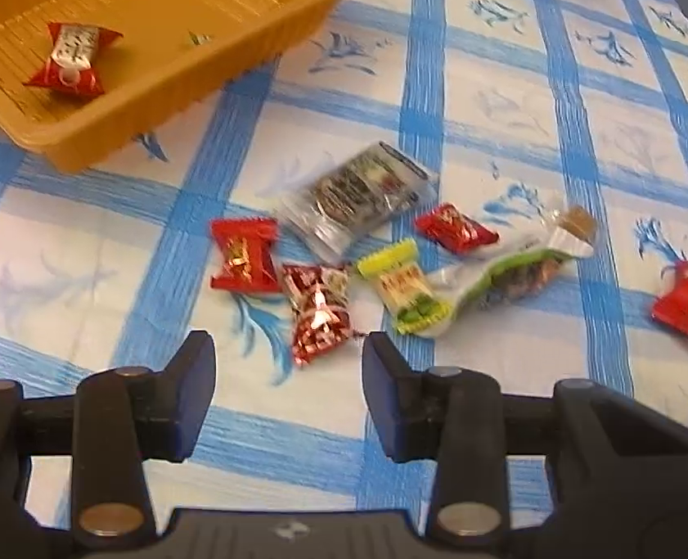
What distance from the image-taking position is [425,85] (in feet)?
1.344

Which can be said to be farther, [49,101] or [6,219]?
[49,101]

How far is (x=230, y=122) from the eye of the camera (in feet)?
1.161

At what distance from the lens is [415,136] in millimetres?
380

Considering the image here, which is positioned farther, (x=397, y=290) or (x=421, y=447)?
(x=397, y=290)

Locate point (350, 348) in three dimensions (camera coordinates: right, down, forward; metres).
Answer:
(0.003, 0.033, 0.290)

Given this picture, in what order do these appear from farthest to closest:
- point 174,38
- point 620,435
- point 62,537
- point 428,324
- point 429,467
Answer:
point 174,38 > point 428,324 > point 429,467 > point 620,435 > point 62,537

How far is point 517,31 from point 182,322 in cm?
37.4

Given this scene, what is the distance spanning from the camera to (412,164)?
1.107 feet

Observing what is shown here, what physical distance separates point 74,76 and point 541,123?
31.6cm

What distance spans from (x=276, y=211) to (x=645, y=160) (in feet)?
0.939

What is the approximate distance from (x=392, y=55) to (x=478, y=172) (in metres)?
0.117

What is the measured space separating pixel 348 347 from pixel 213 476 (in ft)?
0.290

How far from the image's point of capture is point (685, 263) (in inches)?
14.40

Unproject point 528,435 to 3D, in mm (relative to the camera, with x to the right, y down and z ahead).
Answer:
(31, 27, 97)

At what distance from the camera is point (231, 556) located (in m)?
0.058

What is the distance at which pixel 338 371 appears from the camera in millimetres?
282

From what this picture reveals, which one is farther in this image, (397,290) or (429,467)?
(397,290)

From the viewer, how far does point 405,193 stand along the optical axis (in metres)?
0.324

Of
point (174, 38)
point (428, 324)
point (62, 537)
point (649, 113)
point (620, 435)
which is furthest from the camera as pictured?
point (649, 113)

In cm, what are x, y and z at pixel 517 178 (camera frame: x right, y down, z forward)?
(11.2, -6.2, 37.8)

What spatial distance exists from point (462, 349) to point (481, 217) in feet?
0.298

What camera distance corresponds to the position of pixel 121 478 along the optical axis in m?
0.070
